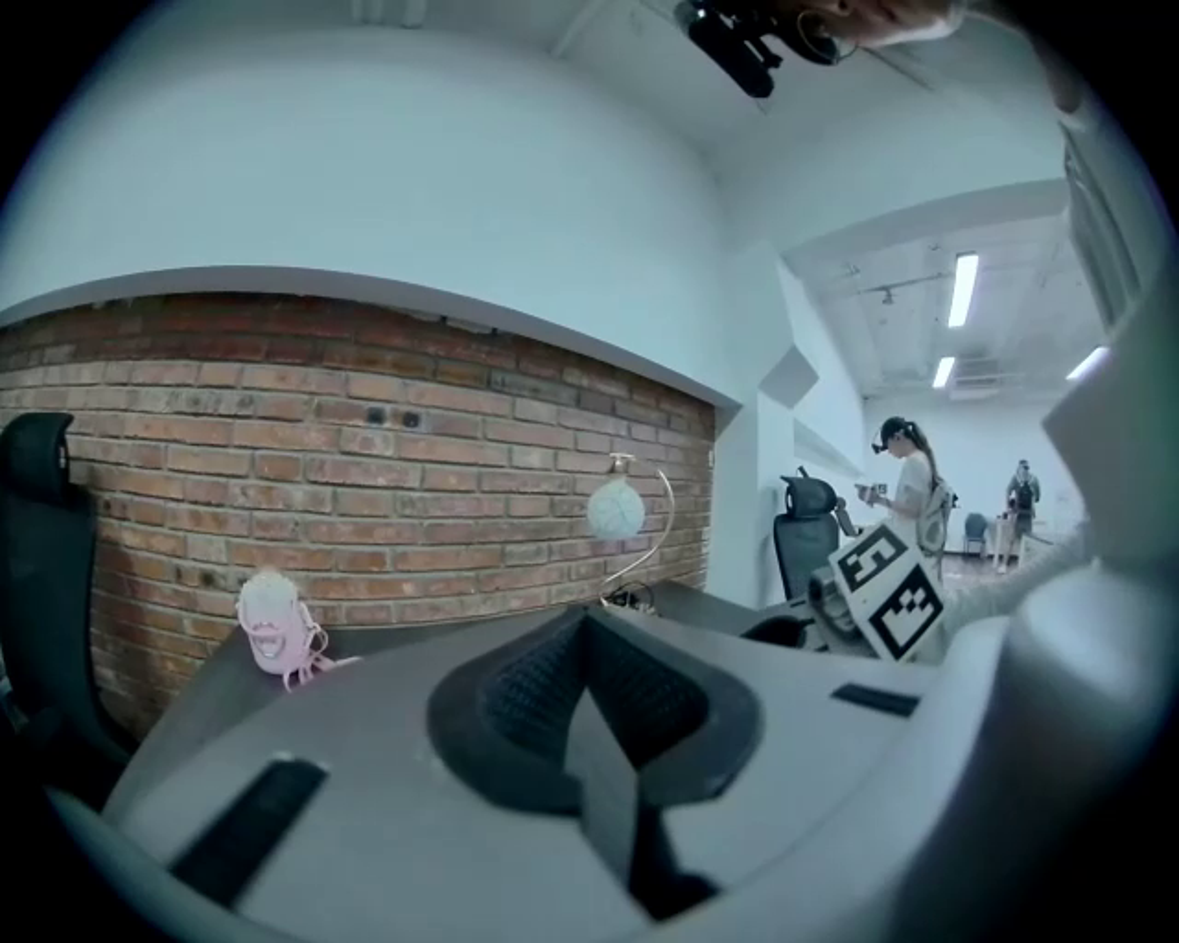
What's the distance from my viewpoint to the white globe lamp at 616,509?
57.2 cm
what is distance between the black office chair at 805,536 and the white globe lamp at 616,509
81.3 cm
